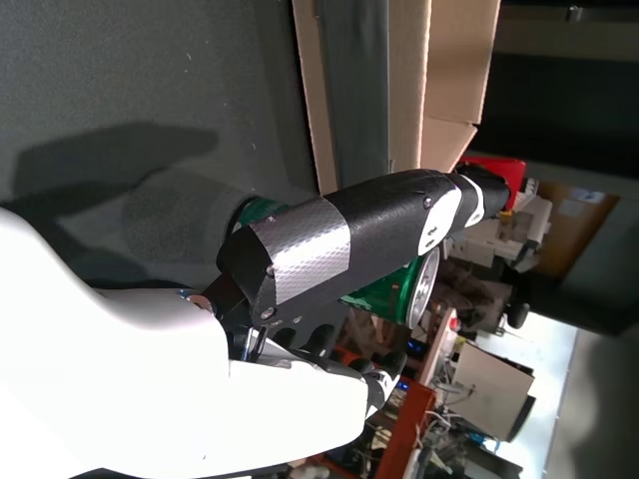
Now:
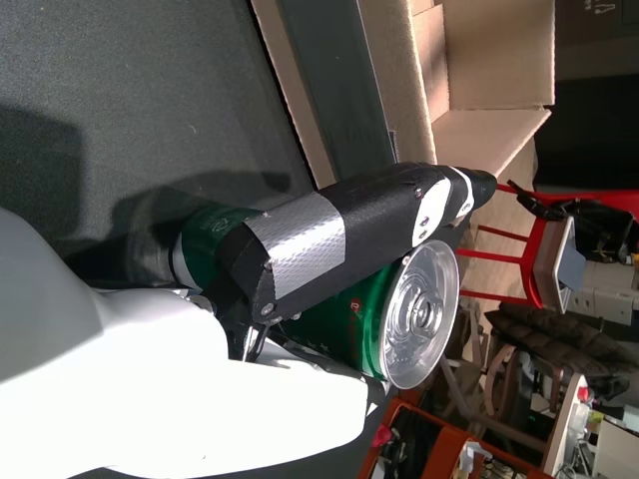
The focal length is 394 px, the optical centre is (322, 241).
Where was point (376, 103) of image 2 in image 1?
[385, 139]
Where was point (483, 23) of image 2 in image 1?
[440, 55]
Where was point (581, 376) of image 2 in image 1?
[453, 310]
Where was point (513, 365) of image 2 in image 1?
hidden
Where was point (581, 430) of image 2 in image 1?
[448, 351]
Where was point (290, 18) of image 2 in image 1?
[330, 68]
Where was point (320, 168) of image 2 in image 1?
[325, 169]
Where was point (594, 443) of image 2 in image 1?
[456, 360]
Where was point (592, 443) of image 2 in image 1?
[454, 360]
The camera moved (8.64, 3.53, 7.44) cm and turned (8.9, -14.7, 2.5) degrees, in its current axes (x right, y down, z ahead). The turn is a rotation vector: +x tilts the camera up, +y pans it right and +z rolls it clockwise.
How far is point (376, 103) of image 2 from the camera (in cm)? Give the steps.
Same point in image 1: (385, 139)
Lens distortion: small
Corrected for the turn = (385, 139) rotated by (-8.9, 14.7, -2.5) degrees = (489, 192)
Parallax in x = 489 − 376 = 113 px
Pixels from centre = 489 − 322 = 167 px
Depth = (focal length × move right − pixels from centre × move ahead) / parallax = (394 × 8.64 − 167 × 7.44) / 113 = (3404.16 − 1242.48) / 113 = 2161.68 / 113 = 19.1 cm
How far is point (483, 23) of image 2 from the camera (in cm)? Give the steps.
Same point in image 1: (440, 55)
Lens distortion: small
Corrected for the turn = (440, 55) rotated by (-8.9, 14.7, -2.5) degrees = (542, 102)
Parallax in y = 102 − 23 = 79 px
Pixels from centre = 102 − 241 = -139 px
Depth = (focal length × move down − pixels from centre × move ahead) / parallax = (394 × 3.53 − (-139) × 7.44) / 79 = (1390.82 − (-1034.16)) / 79 = 2424.98 / 79 = 30.7 cm
